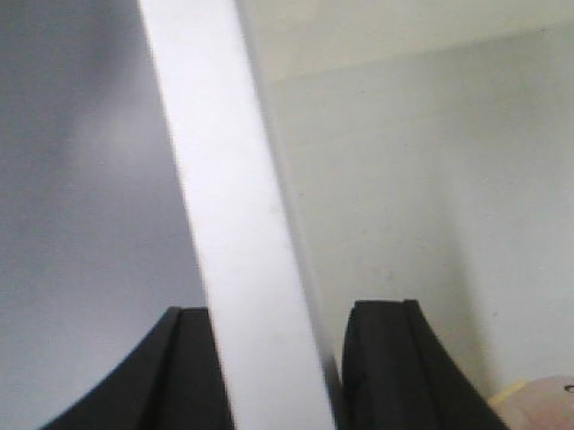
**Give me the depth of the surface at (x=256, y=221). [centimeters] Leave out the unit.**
8.7

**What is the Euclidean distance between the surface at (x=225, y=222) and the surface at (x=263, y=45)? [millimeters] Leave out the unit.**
193

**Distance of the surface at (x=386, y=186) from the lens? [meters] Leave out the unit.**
0.317

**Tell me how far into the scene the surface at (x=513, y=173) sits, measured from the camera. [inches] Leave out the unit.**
12.7

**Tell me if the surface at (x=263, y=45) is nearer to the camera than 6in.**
no

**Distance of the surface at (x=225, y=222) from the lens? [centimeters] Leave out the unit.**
8.7

